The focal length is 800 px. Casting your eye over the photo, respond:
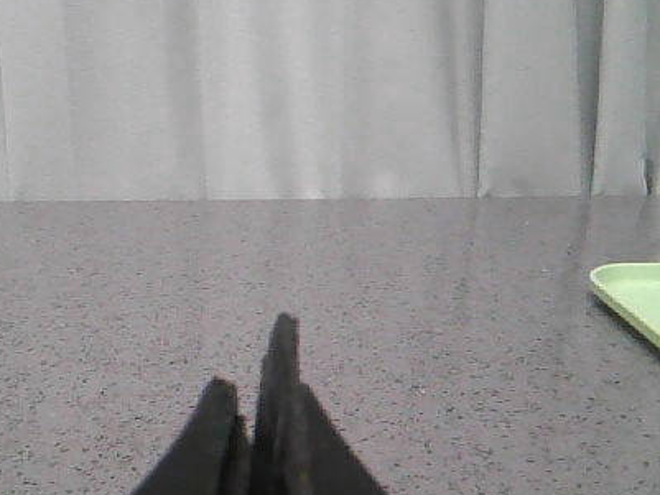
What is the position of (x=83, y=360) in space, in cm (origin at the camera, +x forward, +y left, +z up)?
(40.2, 12.6, -5.8)

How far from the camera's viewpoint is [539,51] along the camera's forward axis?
744mm

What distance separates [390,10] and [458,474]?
1.660 ft

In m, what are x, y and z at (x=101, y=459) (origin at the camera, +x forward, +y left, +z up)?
(0.315, 0.091, -0.084)

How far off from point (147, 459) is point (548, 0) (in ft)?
1.890

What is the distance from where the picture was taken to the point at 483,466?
318 mm

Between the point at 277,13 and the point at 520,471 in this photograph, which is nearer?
the point at 520,471

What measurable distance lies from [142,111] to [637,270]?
0.436 metres

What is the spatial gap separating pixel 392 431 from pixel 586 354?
0.440 ft

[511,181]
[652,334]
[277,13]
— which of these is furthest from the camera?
[511,181]

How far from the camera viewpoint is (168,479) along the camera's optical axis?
0.279 ft

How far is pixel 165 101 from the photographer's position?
0.725m

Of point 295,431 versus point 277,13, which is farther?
point 277,13

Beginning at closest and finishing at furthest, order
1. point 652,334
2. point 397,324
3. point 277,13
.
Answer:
point 652,334 → point 397,324 → point 277,13

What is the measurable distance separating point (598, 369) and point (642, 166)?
446 mm

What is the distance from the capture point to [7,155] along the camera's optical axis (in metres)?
0.724

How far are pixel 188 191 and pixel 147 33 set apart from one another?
0.147m

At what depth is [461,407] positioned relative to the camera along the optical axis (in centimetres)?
36.5

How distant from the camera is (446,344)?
1.419 feet

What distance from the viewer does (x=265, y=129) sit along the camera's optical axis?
74.3 cm

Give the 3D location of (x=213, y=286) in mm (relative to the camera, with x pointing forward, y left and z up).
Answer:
(517, 76, -26)

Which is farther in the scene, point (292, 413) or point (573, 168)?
point (573, 168)

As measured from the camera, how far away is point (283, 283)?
0.526 m
